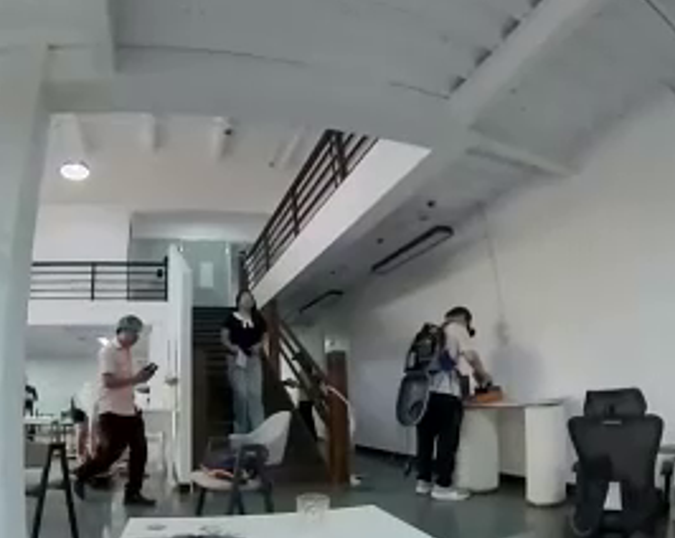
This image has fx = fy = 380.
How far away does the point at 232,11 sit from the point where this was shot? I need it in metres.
1.681 m, roughly.
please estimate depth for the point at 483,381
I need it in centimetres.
Estimated at 336.6 cm.
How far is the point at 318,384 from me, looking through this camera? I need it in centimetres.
The camera is 408.2 cm from the point at 318,384.
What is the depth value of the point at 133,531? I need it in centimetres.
The point at 133,531 sits about 76.3 cm away.
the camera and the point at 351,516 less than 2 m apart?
Yes
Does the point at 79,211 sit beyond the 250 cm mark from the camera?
Yes
